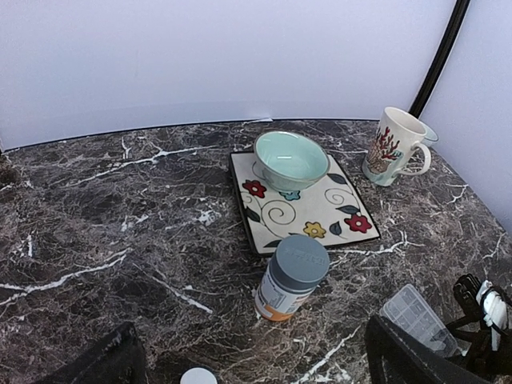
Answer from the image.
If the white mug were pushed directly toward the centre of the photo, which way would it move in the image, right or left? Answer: left
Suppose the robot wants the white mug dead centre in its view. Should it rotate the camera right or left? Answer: right
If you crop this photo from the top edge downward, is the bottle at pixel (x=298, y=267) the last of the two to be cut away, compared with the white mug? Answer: yes
